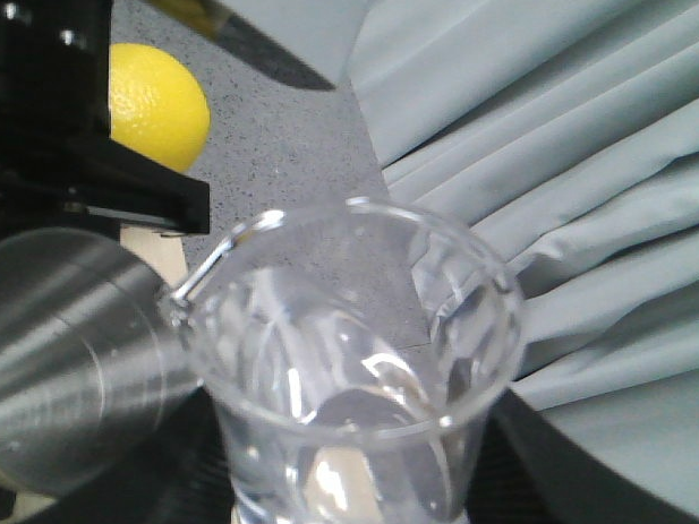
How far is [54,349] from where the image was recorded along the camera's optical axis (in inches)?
3.27

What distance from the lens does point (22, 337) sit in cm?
8.0

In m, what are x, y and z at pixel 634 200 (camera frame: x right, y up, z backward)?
(0.232, 0.050, -0.452)

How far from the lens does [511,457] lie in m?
0.082

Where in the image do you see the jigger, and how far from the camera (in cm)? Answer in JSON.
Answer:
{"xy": [68, 366], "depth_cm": 8.4}

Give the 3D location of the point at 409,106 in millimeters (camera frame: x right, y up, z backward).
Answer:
(65, 169, -599)

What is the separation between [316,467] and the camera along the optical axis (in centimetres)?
7.9

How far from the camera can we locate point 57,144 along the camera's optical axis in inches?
4.92

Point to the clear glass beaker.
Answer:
(351, 366)

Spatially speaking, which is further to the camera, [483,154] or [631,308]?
[483,154]

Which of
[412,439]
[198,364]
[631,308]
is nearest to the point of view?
[412,439]

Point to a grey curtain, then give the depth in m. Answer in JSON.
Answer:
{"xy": [556, 161], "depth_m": 0.510}

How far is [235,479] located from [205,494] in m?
0.017

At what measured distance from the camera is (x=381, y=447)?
0.242 feet

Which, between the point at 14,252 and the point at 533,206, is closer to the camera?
the point at 14,252

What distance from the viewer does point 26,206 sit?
0.406 ft

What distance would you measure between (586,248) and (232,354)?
16.99 inches

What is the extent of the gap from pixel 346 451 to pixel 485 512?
0.035 metres

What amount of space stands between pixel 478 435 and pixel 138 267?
66 millimetres

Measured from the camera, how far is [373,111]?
0.627 metres
